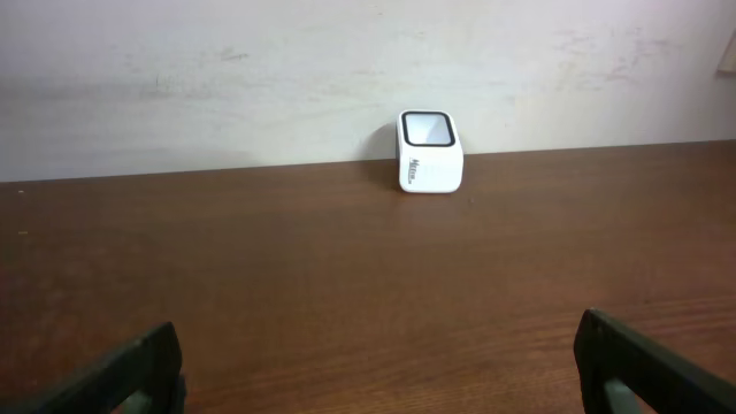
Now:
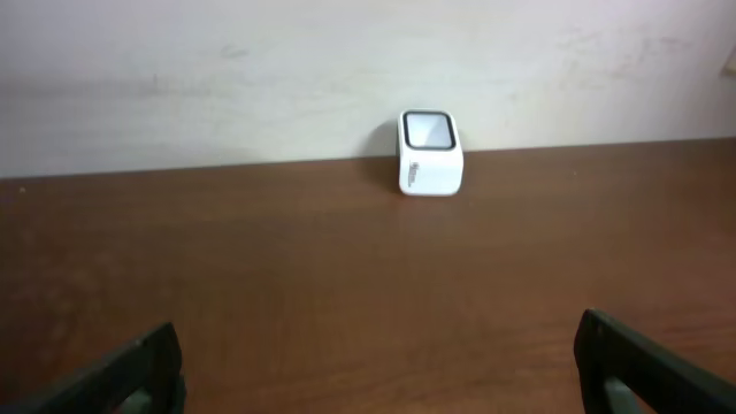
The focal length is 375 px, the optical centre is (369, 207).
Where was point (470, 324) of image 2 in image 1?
[475, 310]
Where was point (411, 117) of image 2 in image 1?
[409, 117]
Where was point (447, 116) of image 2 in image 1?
[446, 116]
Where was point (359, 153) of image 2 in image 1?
[358, 156]
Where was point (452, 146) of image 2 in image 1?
[452, 143]
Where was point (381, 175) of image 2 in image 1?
[381, 175]
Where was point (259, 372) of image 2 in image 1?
[254, 357]
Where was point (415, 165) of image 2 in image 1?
[415, 161]
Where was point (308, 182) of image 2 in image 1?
[308, 182]
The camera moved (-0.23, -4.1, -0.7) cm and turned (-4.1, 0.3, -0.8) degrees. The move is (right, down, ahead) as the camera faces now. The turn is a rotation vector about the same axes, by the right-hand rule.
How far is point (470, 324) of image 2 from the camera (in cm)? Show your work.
Match in image 1: (475, 310)
Lens distortion: small
Without the rotation = (475, 310) rotated by (4.1, -0.3, 0.8) degrees = (470, 283)
Shift in y = 283 - 324 = -41 px
Pixels from centre = 283 - 207 = 76 px
Depth = (focal length * move down - pixels from centre * move ahead) / shift = (375 * (-4.1) - 76 * (-0.7)) / (-41) = (-1537.5 - (-53.2)) / (-41) = -1484.3 / (-41) = 36.2 cm
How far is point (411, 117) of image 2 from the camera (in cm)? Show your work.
Match in image 1: (409, 117)
Lens distortion: small
Without the rotation = (409, 117) rotated by (4.1, -0.3, 0.8) degrees = (409, 89)
Shift in y = 89 - 117 = -28 px
Pixels from centre = 89 - 207 = -118 px
Depth = (focal length * move down - pixels from centre * move ahead) / shift = (375 * (-4.1) - (-118) * (-0.7)) / (-28) = (-1537.5 - 82.6) / (-28) = -1620.1 / (-28) = 57.9 cm
